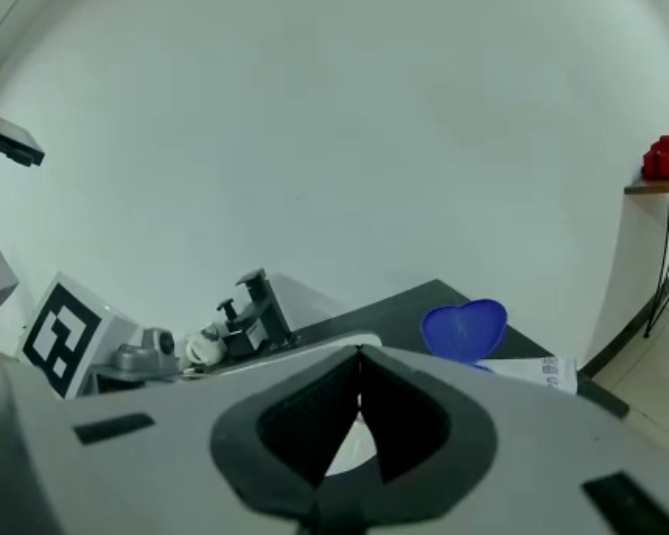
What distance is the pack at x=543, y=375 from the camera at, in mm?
166 mm.

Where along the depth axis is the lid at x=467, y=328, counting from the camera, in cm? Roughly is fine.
26 cm.

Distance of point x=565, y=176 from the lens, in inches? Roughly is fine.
20 in.

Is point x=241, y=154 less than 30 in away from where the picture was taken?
Yes.

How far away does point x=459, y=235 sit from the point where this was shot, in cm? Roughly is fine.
54 cm.

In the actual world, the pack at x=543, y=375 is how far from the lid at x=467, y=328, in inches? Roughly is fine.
4 in.

